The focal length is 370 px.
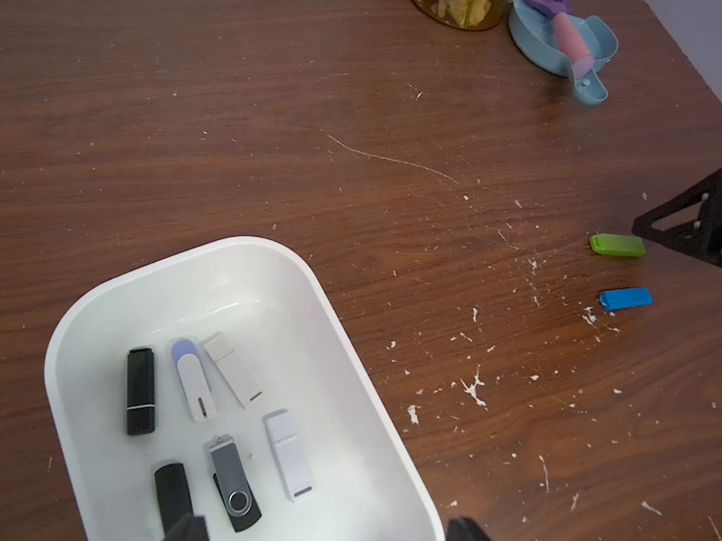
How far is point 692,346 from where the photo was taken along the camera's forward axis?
39.2 centimetres

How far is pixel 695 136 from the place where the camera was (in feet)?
1.807

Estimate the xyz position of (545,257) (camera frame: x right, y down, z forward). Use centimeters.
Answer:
(18.5, -1.0, 39.4)

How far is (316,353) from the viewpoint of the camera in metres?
0.271

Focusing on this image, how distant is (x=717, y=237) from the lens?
31.5 cm

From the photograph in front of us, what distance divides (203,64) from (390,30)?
0.236 metres

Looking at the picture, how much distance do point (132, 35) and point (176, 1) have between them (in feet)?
0.233

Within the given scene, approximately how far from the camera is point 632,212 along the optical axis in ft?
1.491

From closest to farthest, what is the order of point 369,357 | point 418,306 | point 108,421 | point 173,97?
point 108,421
point 369,357
point 418,306
point 173,97

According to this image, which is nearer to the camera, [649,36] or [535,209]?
[535,209]

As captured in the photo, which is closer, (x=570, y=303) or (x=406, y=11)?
(x=570, y=303)

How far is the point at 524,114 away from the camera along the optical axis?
483 millimetres

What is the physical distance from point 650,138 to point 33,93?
27.60 inches

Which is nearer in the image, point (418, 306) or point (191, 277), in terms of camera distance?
point (191, 277)

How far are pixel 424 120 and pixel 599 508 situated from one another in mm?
383

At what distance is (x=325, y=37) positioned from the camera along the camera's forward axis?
0.458m

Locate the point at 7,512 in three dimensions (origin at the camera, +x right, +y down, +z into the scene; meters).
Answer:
(-0.223, 0.141, 0.198)

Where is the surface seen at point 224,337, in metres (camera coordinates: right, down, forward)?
(-0.107, 0.049, 0.275)

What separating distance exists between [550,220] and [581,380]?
160 millimetres

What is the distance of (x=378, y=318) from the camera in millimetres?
318

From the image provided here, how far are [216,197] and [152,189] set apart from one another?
0.055 m

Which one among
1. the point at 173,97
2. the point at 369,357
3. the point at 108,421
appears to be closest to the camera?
the point at 108,421

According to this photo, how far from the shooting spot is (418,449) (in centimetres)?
27.9
